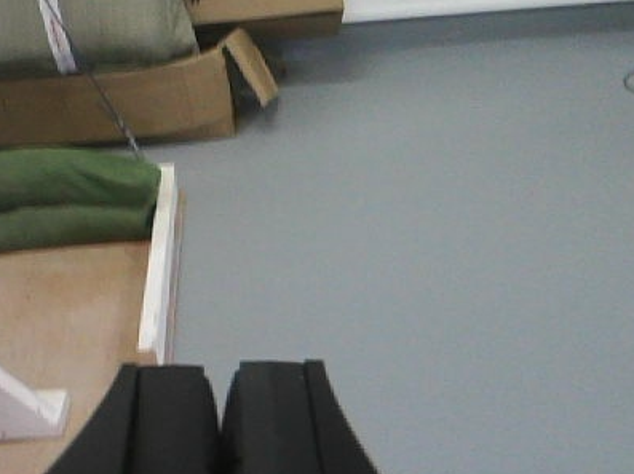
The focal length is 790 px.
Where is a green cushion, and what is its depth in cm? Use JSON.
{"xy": [0, 181], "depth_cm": 172.2}
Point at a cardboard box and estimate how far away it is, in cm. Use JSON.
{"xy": [181, 99], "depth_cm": 211.4}
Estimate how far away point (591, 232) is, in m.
1.699
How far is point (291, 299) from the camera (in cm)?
158.6
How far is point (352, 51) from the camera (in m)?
2.683
